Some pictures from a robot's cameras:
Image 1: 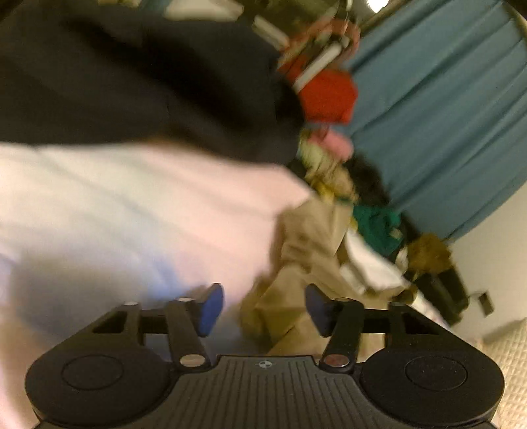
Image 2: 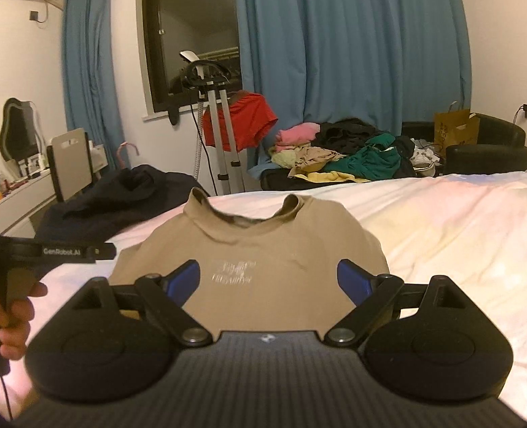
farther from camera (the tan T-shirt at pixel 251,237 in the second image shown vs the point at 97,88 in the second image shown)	point at 97,88 in the second image shown
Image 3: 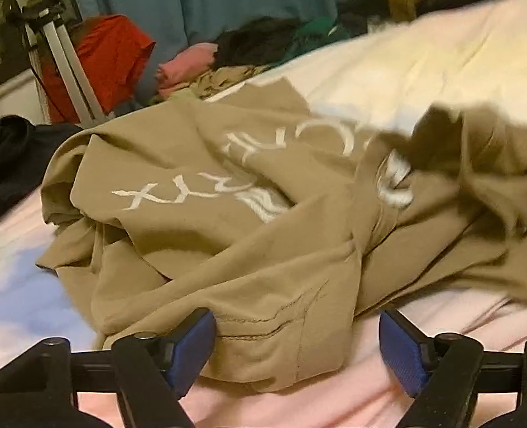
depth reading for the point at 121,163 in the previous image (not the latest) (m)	1.603
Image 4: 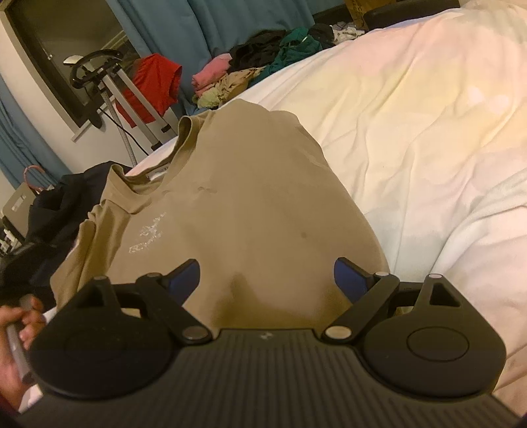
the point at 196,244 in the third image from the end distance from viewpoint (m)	0.431
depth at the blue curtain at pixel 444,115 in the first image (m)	1.037
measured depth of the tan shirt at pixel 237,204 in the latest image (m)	0.224
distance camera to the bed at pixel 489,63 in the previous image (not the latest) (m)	0.446
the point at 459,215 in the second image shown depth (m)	0.400
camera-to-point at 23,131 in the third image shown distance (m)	0.518
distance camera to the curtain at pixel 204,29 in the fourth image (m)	1.055
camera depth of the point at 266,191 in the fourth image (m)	0.211
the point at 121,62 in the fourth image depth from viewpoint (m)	0.868
